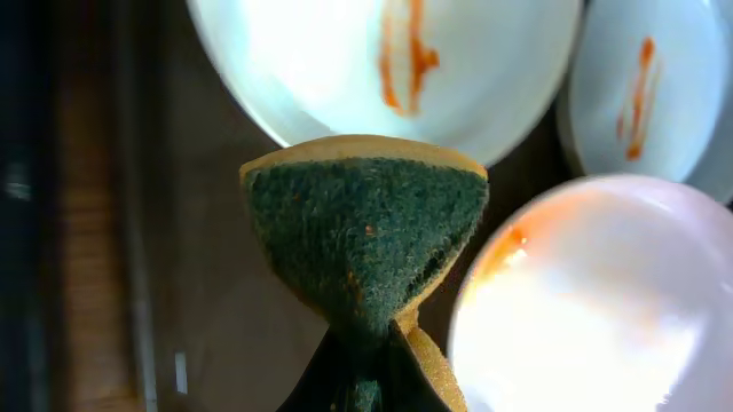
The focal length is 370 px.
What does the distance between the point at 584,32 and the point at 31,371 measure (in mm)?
336

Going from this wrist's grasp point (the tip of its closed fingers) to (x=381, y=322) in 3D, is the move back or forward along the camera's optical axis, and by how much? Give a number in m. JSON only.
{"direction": "back", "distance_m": 0.019}

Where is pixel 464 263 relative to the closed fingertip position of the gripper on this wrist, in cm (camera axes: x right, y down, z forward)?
(5.8, -0.1, 12.3)

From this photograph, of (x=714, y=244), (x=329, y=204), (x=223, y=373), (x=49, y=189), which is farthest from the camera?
(x=714, y=244)

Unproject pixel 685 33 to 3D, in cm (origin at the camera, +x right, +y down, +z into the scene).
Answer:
(22.3, -12.2, 25.9)

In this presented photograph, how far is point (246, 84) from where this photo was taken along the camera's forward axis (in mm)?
153

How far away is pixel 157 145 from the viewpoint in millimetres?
160

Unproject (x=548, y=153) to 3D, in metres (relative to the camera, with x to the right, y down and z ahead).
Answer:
(0.113, -0.033, 0.232)

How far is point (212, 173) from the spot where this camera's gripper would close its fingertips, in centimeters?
11.3

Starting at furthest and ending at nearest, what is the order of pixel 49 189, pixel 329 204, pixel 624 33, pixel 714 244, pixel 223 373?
pixel 624 33 > pixel 714 244 > pixel 223 373 > pixel 49 189 > pixel 329 204

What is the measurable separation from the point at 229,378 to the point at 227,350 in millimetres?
14

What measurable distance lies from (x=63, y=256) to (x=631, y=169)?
1.086 ft

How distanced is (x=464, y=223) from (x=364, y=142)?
0.092 feet

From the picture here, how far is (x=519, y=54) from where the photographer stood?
7.75 inches

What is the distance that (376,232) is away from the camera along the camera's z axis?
74mm

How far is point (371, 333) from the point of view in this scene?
76 mm

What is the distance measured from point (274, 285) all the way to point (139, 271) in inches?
2.34

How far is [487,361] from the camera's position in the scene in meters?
0.21

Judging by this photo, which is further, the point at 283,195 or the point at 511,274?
the point at 511,274

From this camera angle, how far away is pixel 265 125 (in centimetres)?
15.4

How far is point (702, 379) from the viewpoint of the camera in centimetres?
22.8

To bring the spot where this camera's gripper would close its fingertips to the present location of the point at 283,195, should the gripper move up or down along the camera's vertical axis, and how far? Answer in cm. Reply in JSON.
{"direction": "up", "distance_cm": 3.6}

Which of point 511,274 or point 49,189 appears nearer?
point 49,189

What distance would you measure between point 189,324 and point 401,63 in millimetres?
162

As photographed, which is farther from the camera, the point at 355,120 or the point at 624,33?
the point at 624,33

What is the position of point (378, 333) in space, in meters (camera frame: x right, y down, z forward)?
(0.002, 0.026, 0.078)

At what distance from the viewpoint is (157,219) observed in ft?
0.54
